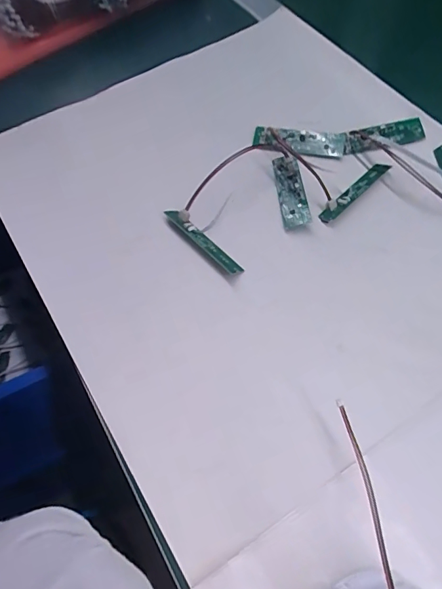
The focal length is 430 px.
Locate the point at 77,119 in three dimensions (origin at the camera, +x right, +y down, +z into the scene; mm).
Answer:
(-141, -172, 416)

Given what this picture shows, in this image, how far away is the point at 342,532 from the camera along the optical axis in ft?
0.802

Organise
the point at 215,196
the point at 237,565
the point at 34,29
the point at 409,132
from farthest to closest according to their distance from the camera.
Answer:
the point at 34,29
the point at 409,132
the point at 215,196
the point at 237,565

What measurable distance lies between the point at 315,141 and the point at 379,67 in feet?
3.569

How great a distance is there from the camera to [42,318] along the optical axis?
81.5 cm

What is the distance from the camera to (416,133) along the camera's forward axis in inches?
15.61

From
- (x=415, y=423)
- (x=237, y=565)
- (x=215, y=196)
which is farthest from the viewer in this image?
(x=215, y=196)

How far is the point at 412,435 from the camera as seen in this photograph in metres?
0.274

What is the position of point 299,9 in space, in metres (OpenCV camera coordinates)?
(0.175, -0.636, 0.949)

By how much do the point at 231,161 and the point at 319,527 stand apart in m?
0.266

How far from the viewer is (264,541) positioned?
0.792ft

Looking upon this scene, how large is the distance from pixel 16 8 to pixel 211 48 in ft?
0.730

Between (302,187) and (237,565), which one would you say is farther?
(302,187)

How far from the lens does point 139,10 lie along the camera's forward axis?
0.539 metres

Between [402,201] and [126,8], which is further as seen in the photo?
[126,8]

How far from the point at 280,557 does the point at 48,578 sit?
0.151 m

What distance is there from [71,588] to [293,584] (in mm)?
149

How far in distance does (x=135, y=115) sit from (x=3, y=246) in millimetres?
502

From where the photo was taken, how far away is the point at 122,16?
0.539 metres

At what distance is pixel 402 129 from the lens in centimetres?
39.8

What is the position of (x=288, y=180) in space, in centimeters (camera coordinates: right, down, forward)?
(5.9, -9.9, 36.9)

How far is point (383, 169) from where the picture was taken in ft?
1.238
